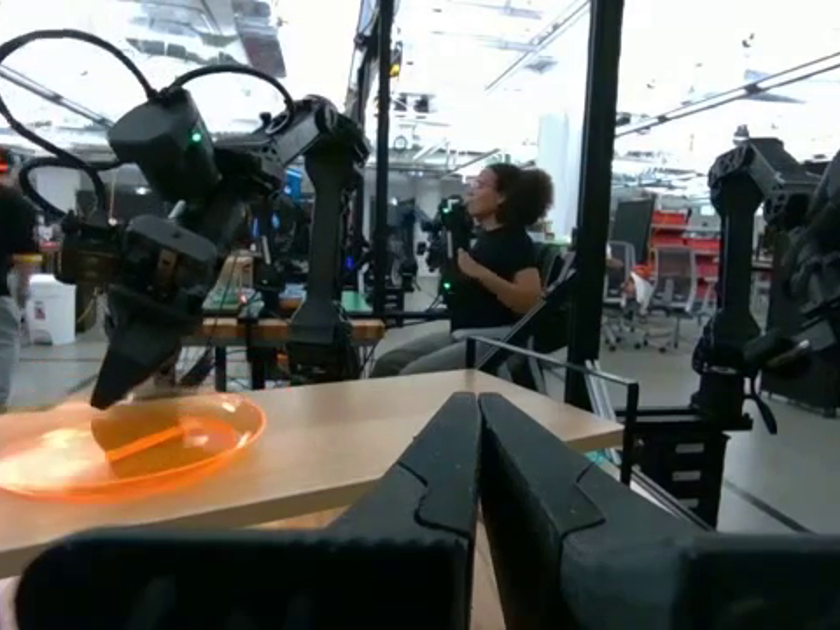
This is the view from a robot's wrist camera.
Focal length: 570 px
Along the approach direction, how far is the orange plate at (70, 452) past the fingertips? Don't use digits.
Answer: Eighteen centimetres
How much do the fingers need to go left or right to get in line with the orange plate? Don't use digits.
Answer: Twenty-two centimetres left
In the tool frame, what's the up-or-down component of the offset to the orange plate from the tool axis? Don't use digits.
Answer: Thirteen centimetres down
